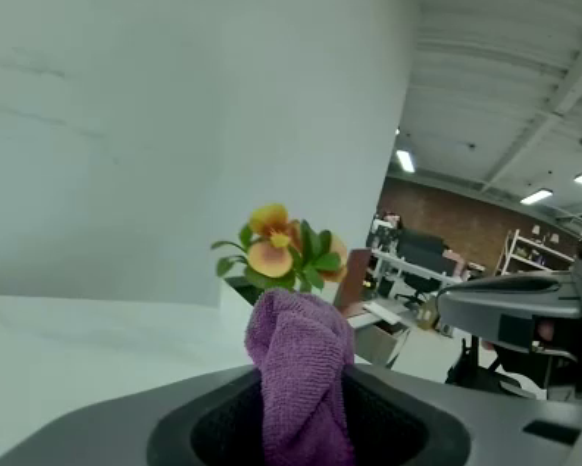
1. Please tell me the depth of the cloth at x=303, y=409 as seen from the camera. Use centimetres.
Looks like 6.4 centimetres.
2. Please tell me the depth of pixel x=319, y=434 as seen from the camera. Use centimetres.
Looks like 6.5 centimetres.
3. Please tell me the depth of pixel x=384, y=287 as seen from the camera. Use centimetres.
Looks like 339.0 centimetres.
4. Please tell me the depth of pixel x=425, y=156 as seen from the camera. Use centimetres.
Looks like 395.8 centimetres.
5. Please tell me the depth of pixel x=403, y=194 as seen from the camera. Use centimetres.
Looks like 447.8 centimetres.
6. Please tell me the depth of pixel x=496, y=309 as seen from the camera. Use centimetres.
Looks like 9.5 centimetres.
